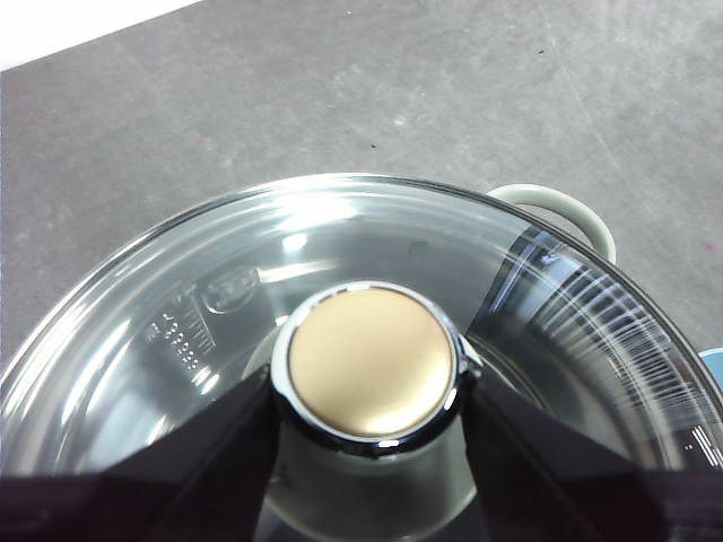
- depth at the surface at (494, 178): 16.9in
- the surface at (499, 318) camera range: 9.3in
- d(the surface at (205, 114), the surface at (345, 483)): 16.7in
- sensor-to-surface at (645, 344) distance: 7.9in
